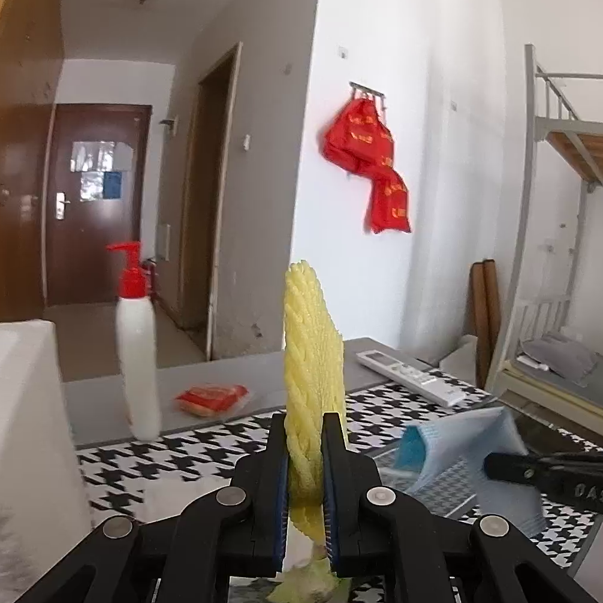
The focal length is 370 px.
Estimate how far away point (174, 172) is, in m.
2.822
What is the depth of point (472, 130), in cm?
183.5
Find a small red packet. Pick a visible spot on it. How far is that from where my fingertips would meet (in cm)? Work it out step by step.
Where the fingertips would meet: pixel (302, 425), depth ≈ 13.1 cm
Small red packet: pixel (202, 400), depth ≈ 40.7 cm
Ahead = object depth − fingertip depth = 40.7 − 13.1 = 27.6 cm
Right of the fingertips ≈ -11.5 cm
Down from the fingertips ≈ 4.6 cm
Straight-line distance = √(ahead² + right² + down²) = √(27.6² + (-11.5)² + 4.6²) = 30.3 cm
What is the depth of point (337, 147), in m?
1.292
